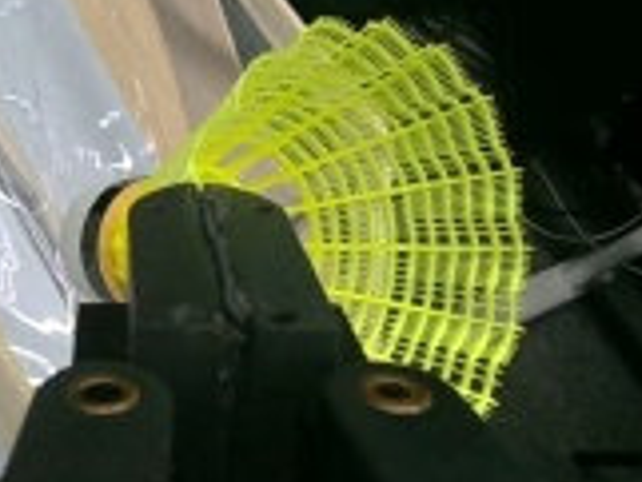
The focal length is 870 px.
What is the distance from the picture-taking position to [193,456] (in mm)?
83

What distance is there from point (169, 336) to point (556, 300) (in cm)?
165.4

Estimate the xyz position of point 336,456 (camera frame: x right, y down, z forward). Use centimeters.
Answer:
(0.1, 1.7, 7.3)

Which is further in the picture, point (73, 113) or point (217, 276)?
point (73, 113)

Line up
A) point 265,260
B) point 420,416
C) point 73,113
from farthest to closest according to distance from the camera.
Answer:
point 73,113 > point 265,260 > point 420,416

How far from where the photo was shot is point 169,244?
0.351 feet

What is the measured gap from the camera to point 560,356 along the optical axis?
65.07 inches

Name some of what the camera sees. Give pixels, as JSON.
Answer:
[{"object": "yellow shuttlecock", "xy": [360, 197]}]

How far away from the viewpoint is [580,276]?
1.70m

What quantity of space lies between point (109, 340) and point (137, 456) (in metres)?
0.03

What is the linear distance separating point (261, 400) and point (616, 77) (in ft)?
6.10

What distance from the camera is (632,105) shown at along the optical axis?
1918 mm

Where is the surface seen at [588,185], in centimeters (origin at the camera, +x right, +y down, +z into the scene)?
(53.3, -11.9, 195.3)

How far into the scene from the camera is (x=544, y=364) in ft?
5.29

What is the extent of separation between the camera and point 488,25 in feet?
6.56

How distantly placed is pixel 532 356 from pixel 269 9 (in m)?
1.46

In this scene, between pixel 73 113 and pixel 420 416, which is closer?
pixel 420 416

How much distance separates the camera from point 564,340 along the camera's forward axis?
168.0cm
